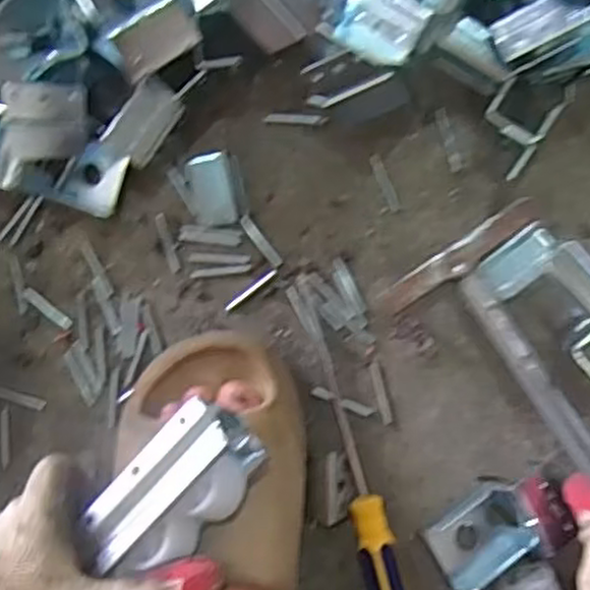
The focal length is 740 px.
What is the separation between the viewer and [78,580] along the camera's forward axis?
0.36 m

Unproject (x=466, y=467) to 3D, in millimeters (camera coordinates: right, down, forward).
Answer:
(106, 106, 464)

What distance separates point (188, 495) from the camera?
370 millimetres

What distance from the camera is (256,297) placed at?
1.539 feet

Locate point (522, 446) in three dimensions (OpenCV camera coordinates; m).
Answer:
(0.139, 0.092, 0.460)

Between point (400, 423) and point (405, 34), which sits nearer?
point (405, 34)

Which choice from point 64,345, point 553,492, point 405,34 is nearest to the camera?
point 405,34

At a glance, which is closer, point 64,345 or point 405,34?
point 405,34

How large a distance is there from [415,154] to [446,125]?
0.98 inches

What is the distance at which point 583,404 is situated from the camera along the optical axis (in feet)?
1.50

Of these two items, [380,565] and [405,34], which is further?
[380,565]

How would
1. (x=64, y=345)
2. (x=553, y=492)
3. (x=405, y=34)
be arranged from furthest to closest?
(x=64, y=345) → (x=553, y=492) → (x=405, y=34)

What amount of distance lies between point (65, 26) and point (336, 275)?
0.703 feet

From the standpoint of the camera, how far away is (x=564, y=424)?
1.378 ft

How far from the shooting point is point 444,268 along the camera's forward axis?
0.44m

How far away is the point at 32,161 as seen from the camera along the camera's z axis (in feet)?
1.49

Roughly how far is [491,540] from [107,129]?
34.2 centimetres

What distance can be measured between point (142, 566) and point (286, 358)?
0.501 feet

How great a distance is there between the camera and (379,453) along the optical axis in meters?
0.47

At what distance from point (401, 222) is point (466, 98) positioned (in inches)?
3.33

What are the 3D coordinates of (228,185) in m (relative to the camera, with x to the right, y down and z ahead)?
(-0.042, -0.069, 0.459)

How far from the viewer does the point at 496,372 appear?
18.04 inches

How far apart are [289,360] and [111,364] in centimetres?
11.6
